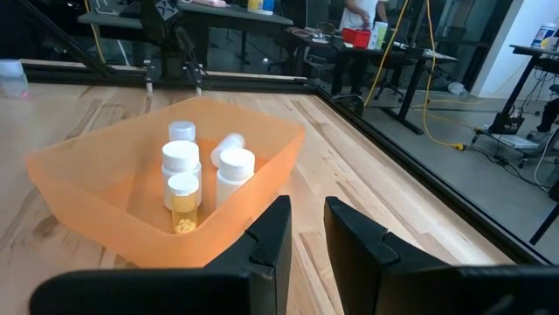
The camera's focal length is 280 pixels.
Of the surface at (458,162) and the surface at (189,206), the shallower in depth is the surface at (189,206).
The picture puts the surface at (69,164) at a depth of 0.29 m.
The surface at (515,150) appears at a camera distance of 2.93 m.
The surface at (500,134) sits 3.02 m from the camera.
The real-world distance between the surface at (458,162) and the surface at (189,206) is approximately 2.86 m.
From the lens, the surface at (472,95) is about 4.25 m away.
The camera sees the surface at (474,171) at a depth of 2.46 m.
